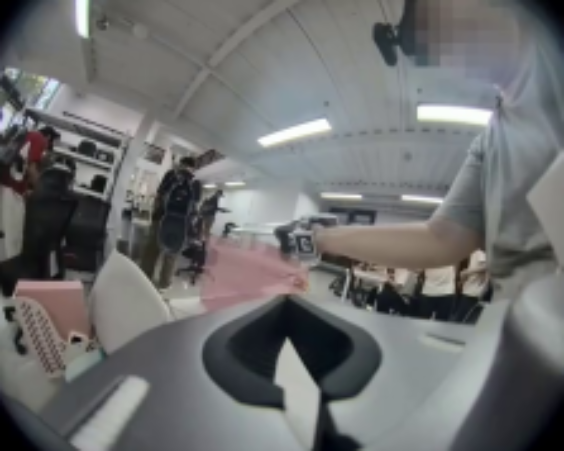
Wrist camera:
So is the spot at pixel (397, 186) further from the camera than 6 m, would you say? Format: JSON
{"value": false}
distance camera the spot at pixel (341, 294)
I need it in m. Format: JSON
{"value_m": 3.15}
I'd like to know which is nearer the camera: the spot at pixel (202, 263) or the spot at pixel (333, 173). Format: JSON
{"value": "spot at pixel (202, 263)"}
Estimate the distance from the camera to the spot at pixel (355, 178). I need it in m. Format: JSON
{"value_m": 3.58}
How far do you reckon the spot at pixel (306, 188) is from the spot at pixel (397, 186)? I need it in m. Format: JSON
{"value_m": 2.54}
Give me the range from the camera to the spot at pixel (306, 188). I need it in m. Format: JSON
{"value_m": 4.36}
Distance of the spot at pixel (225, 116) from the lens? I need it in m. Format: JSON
{"value_m": 2.27}
